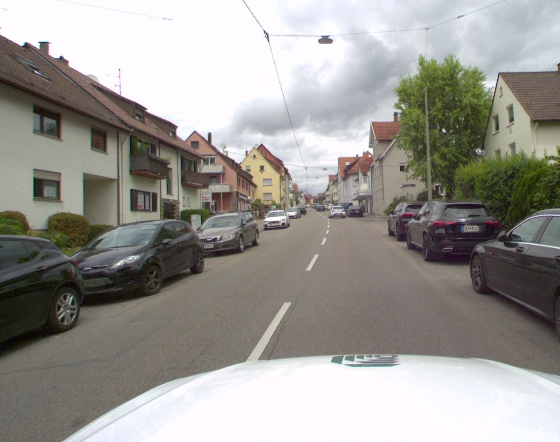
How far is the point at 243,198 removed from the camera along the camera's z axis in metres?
69.0

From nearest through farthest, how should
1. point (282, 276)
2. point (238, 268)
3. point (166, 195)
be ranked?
point (282, 276) < point (238, 268) < point (166, 195)

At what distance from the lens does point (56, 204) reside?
20296mm

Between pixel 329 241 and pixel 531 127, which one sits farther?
pixel 531 127

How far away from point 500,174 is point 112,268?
1448 cm

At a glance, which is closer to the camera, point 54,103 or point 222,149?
point 54,103

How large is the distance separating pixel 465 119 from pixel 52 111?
27.2 meters

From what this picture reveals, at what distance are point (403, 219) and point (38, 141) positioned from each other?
1547 cm

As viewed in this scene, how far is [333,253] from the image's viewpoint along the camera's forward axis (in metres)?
12.2

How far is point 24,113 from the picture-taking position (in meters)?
18.6

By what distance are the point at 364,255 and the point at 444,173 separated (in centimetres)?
2307

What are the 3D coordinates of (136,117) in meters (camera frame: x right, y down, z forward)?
(-9.38, -6.96, 29.96)

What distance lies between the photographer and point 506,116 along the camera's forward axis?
27.6 m

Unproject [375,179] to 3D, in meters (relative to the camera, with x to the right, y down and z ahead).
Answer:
(13.44, -5.63, 55.33)

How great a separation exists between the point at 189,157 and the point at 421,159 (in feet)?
66.8

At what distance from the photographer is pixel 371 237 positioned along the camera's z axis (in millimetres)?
18007

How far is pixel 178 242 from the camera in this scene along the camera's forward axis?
9.95 meters

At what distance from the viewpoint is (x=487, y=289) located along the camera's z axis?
639 centimetres

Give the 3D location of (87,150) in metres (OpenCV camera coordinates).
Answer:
(-9.24, -3.51, 22.55)

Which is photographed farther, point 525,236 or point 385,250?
point 385,250

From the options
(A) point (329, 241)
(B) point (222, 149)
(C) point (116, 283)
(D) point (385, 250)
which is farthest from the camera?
(B) point (222, 149)

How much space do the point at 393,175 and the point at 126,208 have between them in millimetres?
32565

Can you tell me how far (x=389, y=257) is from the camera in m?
11.0
